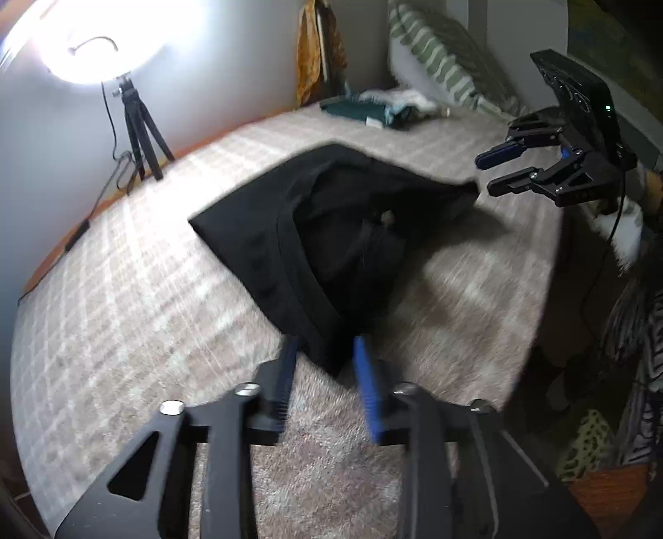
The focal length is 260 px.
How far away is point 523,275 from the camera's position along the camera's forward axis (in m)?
0.175

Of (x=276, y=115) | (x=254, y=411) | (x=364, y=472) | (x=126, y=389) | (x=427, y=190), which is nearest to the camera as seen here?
(x=254, y=411)

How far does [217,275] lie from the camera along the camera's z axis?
0.198 meters

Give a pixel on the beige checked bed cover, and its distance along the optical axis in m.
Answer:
(124, 290), 0.196 m

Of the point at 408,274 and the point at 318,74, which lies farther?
the point at 318,74

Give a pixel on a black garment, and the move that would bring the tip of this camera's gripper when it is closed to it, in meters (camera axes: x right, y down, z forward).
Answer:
[332,232], offset (0.004, -0.065, 0.053)

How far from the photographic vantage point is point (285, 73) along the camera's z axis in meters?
0.474

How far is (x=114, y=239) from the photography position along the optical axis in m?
0.253

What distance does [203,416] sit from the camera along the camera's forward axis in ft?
0.212

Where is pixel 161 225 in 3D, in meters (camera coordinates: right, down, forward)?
(-0.198, -0.059, 0.254)

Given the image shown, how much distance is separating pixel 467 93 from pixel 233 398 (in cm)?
85.4

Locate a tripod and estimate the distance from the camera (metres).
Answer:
(141,125), 0.280 metres

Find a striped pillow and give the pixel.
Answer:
(439, 62)

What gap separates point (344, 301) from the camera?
0.513ft

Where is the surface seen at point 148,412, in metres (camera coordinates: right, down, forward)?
(-0.125, 0.097, 0.126)

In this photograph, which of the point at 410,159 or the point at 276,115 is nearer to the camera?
the point at 410,159

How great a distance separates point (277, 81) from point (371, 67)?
0.355 metres

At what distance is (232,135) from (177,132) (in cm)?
12.7

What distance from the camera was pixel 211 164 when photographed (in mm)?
345

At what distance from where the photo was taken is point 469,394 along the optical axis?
124 mm

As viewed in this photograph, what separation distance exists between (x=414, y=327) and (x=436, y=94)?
799 mm
